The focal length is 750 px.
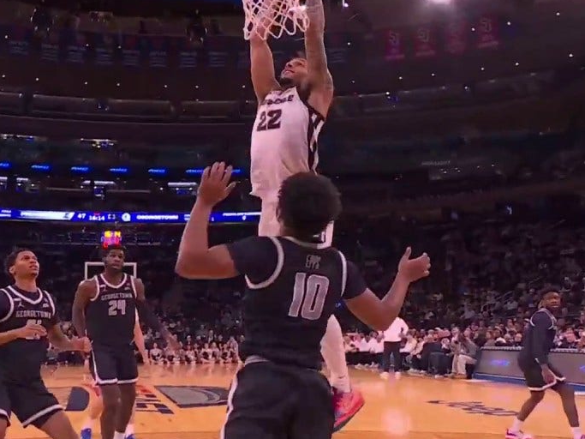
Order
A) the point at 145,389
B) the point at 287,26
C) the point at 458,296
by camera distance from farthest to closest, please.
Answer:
the point at 458,296, the point at 145,389, the point at 287,26

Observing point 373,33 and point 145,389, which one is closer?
point 145,389

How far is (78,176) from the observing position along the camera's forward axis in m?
32.7

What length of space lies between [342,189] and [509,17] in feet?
30.1

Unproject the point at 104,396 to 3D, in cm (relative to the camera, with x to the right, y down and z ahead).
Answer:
(-170, 160, 670)

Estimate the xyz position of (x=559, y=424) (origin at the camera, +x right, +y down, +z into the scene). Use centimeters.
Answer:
(361, 278, 1017)

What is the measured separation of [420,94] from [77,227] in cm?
1488

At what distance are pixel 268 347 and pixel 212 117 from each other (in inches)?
1128

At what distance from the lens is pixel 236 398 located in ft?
9.71

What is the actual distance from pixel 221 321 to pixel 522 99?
14084 millimetres

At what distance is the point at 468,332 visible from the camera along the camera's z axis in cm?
2039

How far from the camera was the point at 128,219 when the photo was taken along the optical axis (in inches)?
1190

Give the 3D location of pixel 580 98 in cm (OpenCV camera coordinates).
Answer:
(1041, -437, 2773)

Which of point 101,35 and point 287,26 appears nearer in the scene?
point 287,26

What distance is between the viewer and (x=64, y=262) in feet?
97.5

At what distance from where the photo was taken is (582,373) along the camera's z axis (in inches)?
602

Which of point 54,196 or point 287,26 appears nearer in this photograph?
point 287,26

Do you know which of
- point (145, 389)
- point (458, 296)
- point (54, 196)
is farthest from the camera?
point (54, 196)

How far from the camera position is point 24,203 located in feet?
98.8

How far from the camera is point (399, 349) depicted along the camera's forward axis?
71.4 feet

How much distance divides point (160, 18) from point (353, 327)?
1254 cm

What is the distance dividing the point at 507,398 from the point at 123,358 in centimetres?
919

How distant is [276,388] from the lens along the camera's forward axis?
2925mm
